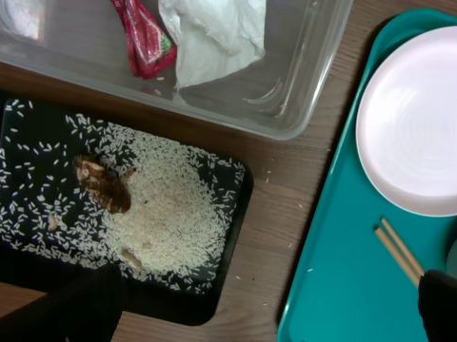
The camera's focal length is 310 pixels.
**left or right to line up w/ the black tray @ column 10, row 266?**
left

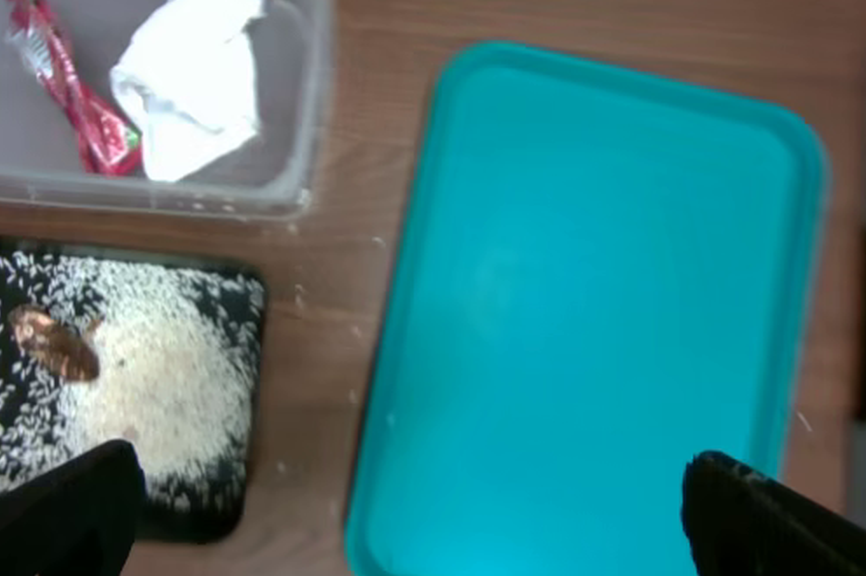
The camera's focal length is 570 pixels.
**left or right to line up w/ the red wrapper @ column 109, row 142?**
left

